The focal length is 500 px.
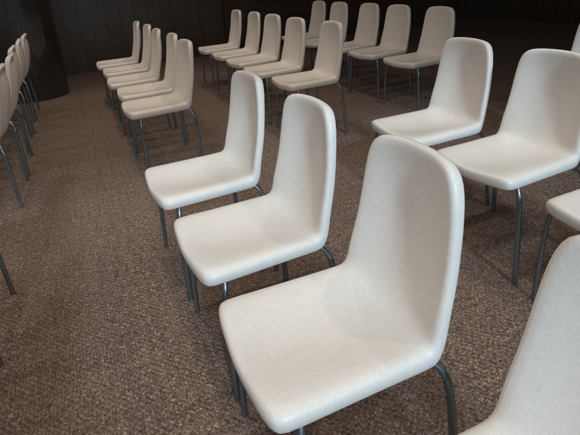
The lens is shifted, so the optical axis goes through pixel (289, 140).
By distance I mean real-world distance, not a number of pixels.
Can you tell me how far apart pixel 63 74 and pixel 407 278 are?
6257 mm

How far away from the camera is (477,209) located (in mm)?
2744

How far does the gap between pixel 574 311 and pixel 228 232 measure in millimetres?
1186

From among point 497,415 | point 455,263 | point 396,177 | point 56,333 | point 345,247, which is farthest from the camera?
point 345,247

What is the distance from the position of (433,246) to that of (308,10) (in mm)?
8575

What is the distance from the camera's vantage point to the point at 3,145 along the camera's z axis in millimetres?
4574

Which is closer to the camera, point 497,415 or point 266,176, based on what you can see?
point 497,415

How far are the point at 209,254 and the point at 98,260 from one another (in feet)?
3.88

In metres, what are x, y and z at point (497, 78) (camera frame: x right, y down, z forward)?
(2.31, -0.69, 5.52)

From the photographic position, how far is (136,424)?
1588mm

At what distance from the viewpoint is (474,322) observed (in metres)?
1.90

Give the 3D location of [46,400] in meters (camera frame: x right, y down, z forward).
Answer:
(-0.84, 0.89, 1.71)

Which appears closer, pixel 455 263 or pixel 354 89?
pixel 455 263

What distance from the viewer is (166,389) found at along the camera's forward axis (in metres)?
1.71

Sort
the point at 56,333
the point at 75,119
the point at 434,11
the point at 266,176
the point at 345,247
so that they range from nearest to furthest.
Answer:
1. the point at 56,333
2. the point at 345,247
3. the point at 266,176
4. the point at 434,11
5. the point at 75,119

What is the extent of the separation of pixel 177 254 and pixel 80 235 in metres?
0.67

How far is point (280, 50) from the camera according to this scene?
8600 millimetres

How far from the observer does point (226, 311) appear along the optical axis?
1347 mm

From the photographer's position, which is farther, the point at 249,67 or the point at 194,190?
the point at 249,67

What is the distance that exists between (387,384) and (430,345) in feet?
0.45

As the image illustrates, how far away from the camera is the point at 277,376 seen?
1126 mm

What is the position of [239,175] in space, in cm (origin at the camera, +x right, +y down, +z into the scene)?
(-23, 16, 226)

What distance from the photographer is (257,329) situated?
1289 millimetres
